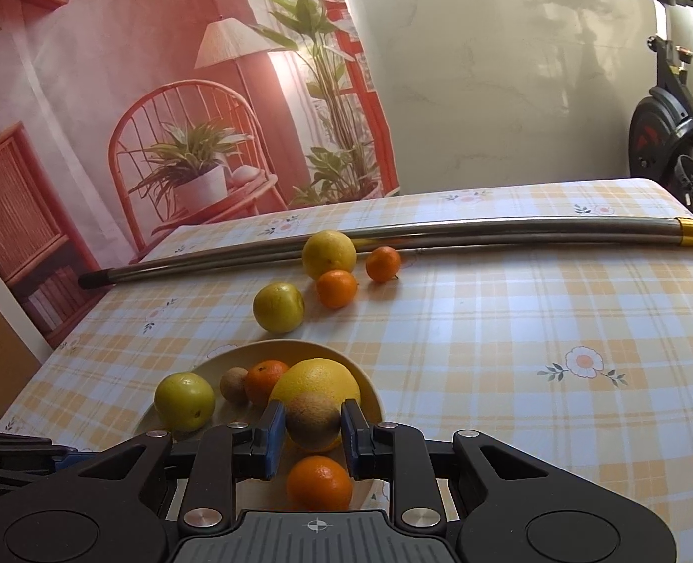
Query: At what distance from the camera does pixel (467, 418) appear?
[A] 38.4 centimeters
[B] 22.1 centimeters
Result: B
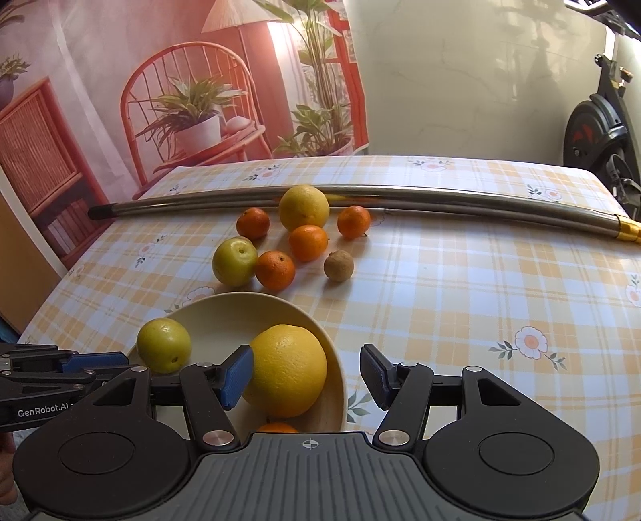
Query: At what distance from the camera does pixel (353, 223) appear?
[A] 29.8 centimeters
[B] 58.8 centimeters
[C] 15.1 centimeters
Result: A
